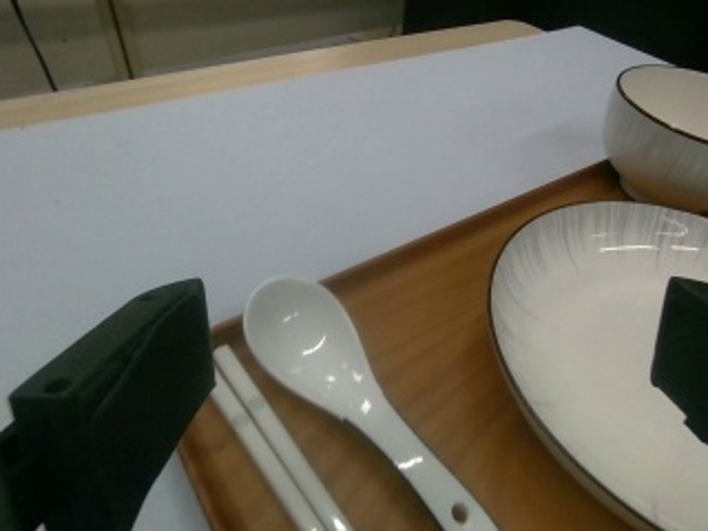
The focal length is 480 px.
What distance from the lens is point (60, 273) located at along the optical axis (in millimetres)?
239

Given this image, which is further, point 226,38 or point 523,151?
point 226,38

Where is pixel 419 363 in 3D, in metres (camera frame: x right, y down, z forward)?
(0.028, 0.043, 0.206)

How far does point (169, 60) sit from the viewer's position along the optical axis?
1.438 metres

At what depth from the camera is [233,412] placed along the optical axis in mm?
184

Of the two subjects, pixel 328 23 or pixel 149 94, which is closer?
pixel 149 94

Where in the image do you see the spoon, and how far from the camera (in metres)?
[341,383], 0.186 metres

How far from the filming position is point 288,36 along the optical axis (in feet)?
5.208

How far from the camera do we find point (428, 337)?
0.712ft

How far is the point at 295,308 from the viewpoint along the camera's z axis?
20.4 centimetres

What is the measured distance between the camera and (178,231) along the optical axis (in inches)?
10.49

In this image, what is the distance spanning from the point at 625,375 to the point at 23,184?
0.335 metres

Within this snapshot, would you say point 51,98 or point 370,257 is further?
point 51,98

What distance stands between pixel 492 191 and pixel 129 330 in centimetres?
27.9

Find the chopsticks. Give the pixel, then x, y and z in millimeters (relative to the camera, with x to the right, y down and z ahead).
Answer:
(275, 450), at (-28, 66, 173)

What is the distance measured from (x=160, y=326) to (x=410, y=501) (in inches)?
5.01

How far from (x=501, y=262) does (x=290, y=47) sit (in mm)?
1654

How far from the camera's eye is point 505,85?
0.436 metres

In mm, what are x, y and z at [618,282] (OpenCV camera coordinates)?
(136, 9, 238)
